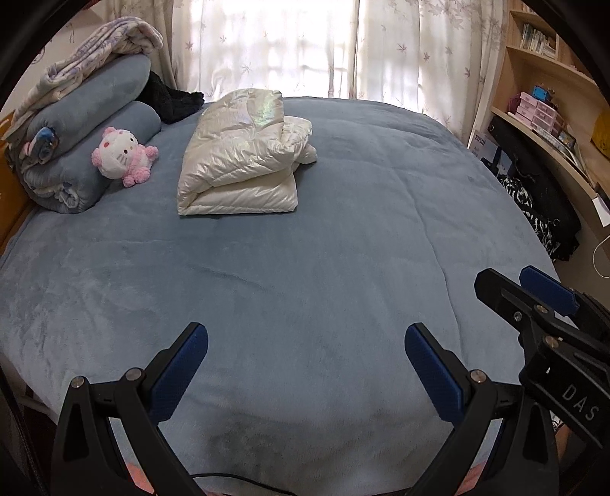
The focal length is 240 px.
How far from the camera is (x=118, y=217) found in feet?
1.652

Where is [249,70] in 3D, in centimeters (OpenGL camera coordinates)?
(-29.9, 104.7, -98.3)

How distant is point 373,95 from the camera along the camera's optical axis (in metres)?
1.098

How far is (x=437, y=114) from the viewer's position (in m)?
1.076

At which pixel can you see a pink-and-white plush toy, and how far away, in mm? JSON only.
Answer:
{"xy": [124, 156], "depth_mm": 493}

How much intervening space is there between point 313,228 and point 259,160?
176mm

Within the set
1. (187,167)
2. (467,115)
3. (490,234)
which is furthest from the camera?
(467,115)

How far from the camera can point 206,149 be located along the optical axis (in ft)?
1.436

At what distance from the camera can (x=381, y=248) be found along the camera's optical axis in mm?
453

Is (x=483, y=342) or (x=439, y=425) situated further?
(x=483, y=342)

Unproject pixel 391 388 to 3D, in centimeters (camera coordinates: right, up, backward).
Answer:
(12.8, -18.8, -28.5)

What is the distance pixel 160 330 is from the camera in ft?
1.081

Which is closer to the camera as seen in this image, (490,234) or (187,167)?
(187,167)

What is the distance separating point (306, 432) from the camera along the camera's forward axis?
24.2cm

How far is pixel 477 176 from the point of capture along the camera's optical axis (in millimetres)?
697

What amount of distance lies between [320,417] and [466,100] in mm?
1586

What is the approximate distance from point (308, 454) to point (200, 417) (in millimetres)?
151

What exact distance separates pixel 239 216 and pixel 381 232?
0.308 m

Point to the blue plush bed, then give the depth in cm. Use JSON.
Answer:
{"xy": [323, 267], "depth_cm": 42.1}
